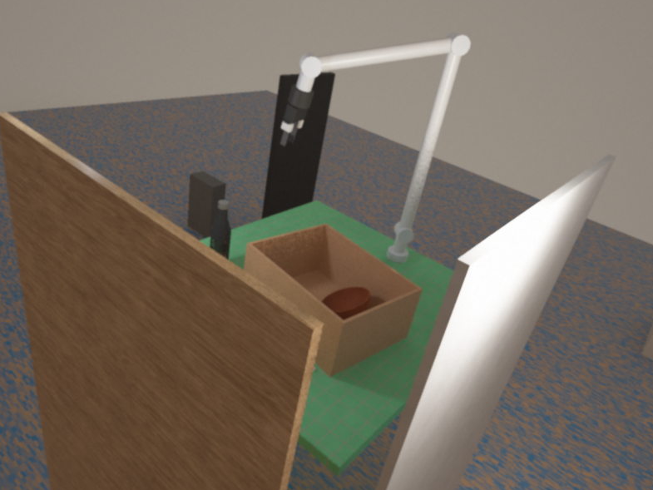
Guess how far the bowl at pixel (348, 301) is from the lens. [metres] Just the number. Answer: 1.49
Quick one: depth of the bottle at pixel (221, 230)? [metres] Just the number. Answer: 1.49
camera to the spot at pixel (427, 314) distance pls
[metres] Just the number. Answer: 1.57
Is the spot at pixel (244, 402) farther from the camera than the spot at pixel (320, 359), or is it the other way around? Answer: spot at pixel (320, 359)
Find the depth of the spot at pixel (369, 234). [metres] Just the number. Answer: 1.97
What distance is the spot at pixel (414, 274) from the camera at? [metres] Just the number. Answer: 1.76
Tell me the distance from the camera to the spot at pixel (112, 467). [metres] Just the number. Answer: 1.24
